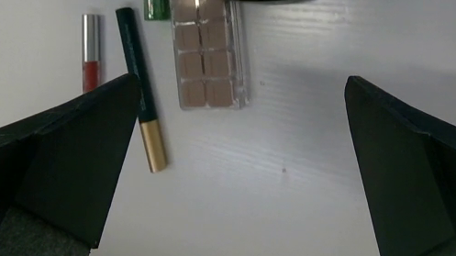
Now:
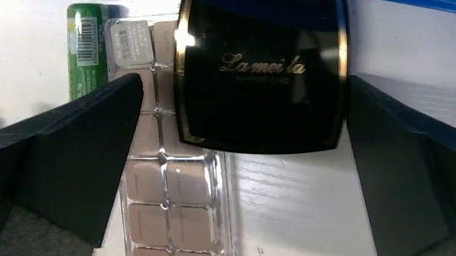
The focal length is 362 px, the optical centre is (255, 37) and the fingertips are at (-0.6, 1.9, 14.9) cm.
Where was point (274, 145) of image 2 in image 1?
out of view
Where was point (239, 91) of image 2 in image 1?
out of view
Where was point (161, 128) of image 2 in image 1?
[197, 1]
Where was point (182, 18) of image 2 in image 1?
out of view
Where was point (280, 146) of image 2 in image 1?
out of view
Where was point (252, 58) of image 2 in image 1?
out of view
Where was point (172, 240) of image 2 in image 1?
[205, 75]
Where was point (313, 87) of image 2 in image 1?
out of view
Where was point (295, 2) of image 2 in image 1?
out of view
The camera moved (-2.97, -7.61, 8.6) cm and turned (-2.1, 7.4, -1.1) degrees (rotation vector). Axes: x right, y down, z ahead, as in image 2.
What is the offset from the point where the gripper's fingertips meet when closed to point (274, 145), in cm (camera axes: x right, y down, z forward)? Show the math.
In image 1: out of view, so can't triangulate
Depth by eye ≈ 13.8 cm
Right of the camera = (x − centre x) × depth / focal length = (274 − 255) × 13.8 / 362 = 0.7 cm
Down from the camera = (y − centre y) × depth / focal length = (145 − 37) × 13.8 / 362 = 4.1 cm
From the fingertips = (right, down, depth) − fingertips = (0.7, 4.1, 13.8) − (-0.6, 1.9, 14.9) = (1.3, 2.2, -1.1) cm
If I closed now, would that point be between the fingertips? yes
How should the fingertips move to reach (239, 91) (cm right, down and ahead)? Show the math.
In image 1: out of view, so can't triangulate
Depth by eye ≈ 13.5 cm
Right of the camera = (x − centre x) × depth / focal length = (239 − 255) × 13.5 / 362 = -0.6 cm
Down from the camera = (y − centre y) × depth / focal length = (91 − 37) × 13.5 / 362 = 2.0 cm
From the fingertips = (right, down, depth) − fingertips = (-0.6, 2.0, 13.5) − (-0.6, 1.9, 14.9) = (0.0, 0.1, -1.4) cm
If I closed now, would that point be between the fingertips? maybe
